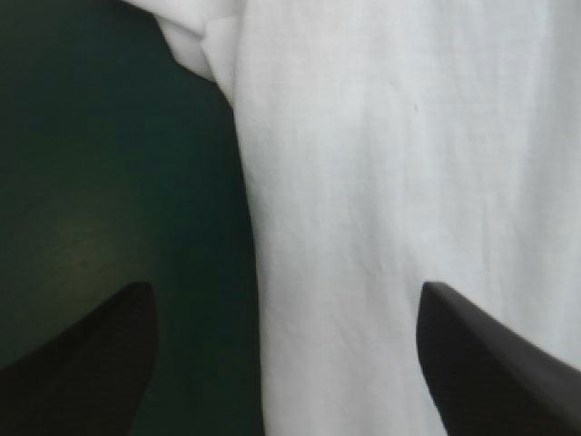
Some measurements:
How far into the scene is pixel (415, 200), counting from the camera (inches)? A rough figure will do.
7 inches
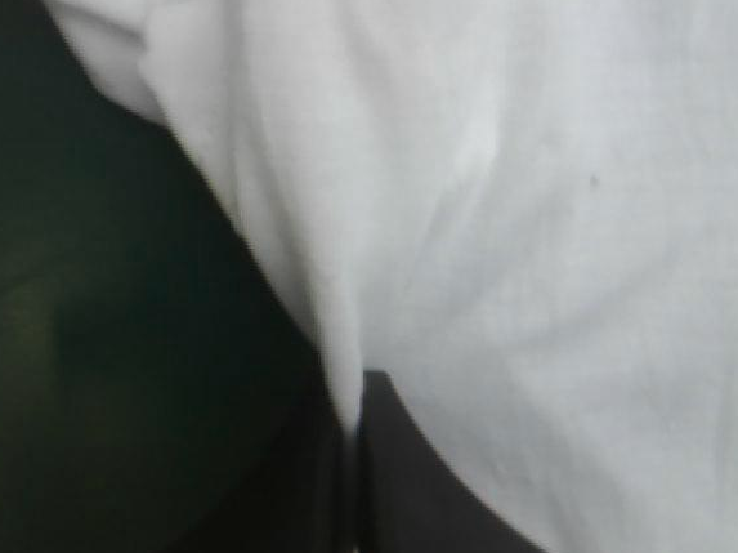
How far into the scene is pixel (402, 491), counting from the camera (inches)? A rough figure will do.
3 inches
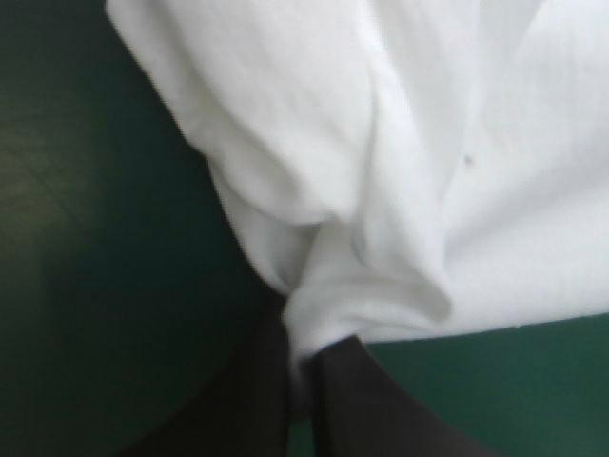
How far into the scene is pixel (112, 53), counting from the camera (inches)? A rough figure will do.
4 inches
